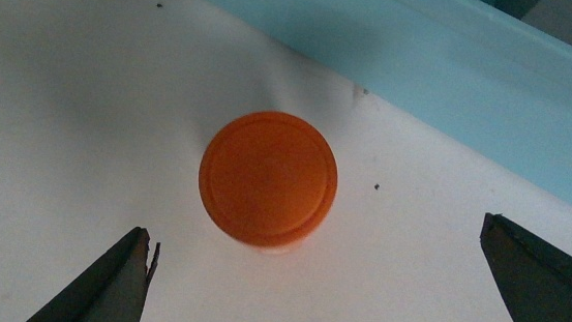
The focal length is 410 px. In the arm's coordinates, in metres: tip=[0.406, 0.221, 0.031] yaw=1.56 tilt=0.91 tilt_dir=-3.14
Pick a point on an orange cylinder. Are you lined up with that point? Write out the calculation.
Orange cylinder: pixel (268, 177)
Where the gripper would land, going straight down: (290, 249)
Gap right in the image ≈ -0.007 m
Gap up in the image ≈ 0.024 m
Image right, in the arm's axes = (cos(yaw), sin(yaw)) = (cos(1.56), sin(1.56)) = (0.011, 1.000)
Image up, in the arm's axes = (-sin(yaw), cos(yaw)) = (-1.000, 0.011)
Move = gap right · image right + gap up · image up = -0.007 · (0.011, 1.000) + 0.024 · (-1.000, 0.011) = (-0.024, -0.007) m
New position = tip + move = (0.406, 0.221) + (-0.024, -0.007) = (0.382, 0.214) m
Length of the move = √((-0.024)² + (-0.007)²) = 0.025 m
Lined up (within 0.02 m)? 0.025 ≥ 0.02, so no
